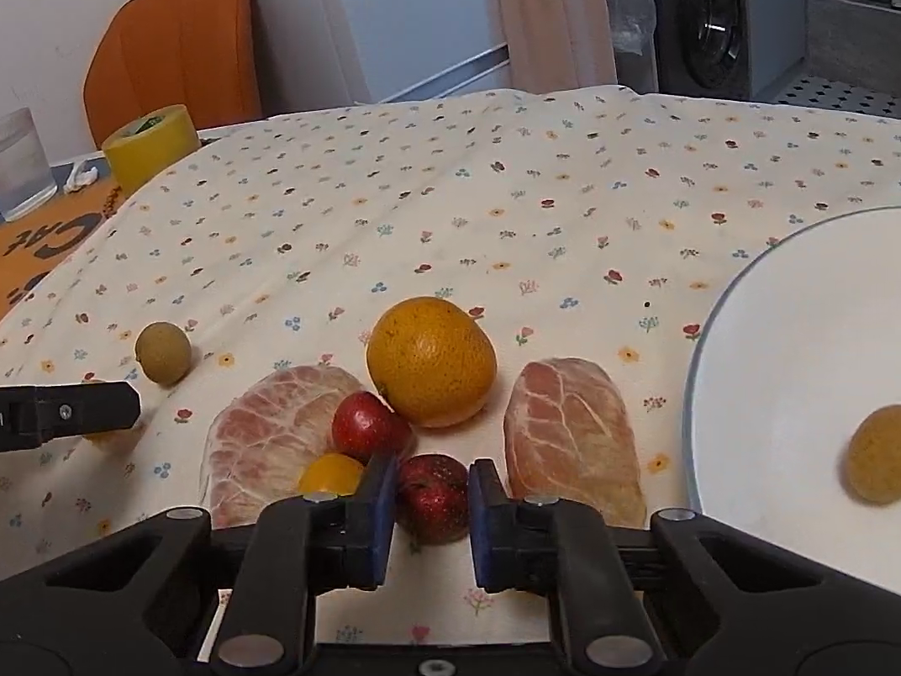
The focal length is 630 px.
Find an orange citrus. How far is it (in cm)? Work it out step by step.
Position in the image: (429, 359)
Endpoints: (383, 314), (479, 409)
Span in the image = sqrt((479 - 383)^2 + (409 - 314)^2) = 135 px
Actual span: about 4.3 cm
Distance from the camera = focal length * actual span / span in the image = 630 * 4.3 / 135 = 20.1 cm
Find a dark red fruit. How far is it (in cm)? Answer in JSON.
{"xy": [429, 499], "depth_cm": 16.4}
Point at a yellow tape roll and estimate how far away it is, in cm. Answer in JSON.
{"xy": [159, 139], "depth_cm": 44.9}
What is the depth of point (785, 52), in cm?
195.6
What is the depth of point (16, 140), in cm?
51.7
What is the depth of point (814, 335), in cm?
17.2
